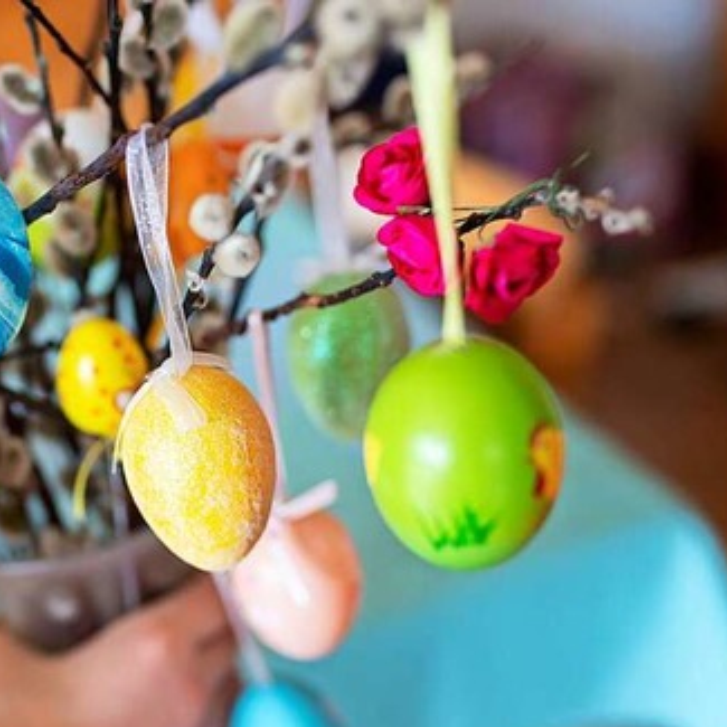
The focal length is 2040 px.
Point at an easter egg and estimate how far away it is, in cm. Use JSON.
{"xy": [464, 452], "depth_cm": 51.8}
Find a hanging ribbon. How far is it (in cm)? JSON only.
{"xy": [162, 278], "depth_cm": 49.9}
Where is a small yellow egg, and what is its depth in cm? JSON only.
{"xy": [200, 464], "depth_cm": 52.0}
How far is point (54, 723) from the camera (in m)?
0.657
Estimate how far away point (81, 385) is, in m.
0.589
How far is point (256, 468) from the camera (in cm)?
53.1
